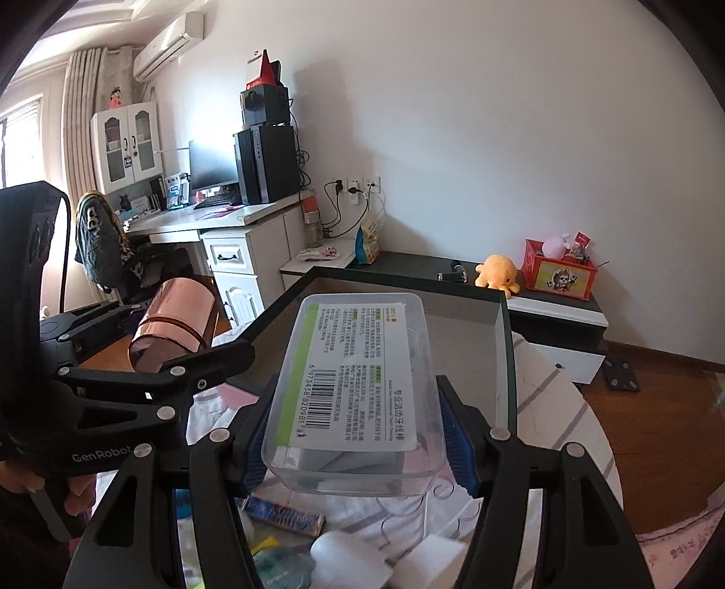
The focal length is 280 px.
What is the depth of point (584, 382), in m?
0.945
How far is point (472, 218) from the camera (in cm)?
118.6
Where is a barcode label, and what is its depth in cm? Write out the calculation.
Position in the image: (321, 399)
Edges: (304, 396), (334, 400)
Size in the image = sqrt((334 - 304)**2 + (400 - 396)**2) = 30 px
Real size ~ 1.0 cm
Distance = focal length * real size / size in the image = 280 * 1.0 / 30 = 9.3 cm
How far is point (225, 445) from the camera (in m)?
0.068
